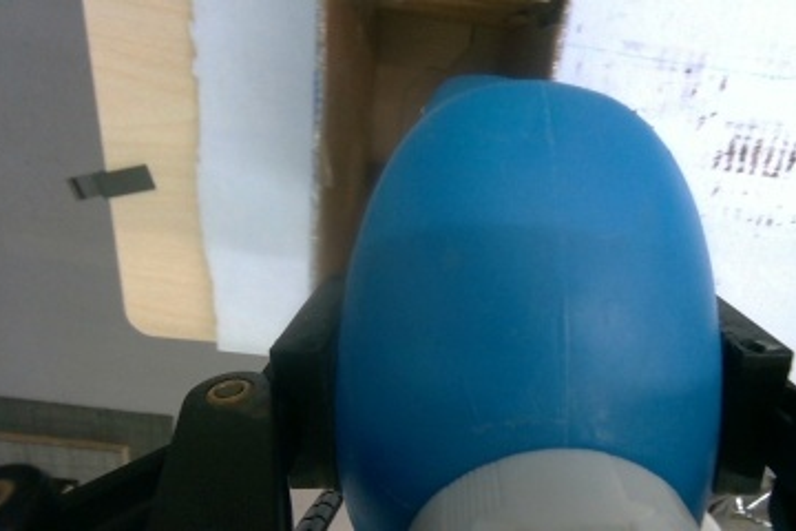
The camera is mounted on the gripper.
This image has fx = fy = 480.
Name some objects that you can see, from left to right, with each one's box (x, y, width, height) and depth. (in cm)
black tape strip: [69, 166, 86, 33]; 39.7 cm
light wooden board: [84, 0, 130, 341]; 36.0 cm
white paper sheet: [192, 0, 126, 354]; 35.6 cm
cardboard box: [314, 0, 252, 283]; 35.6 cm

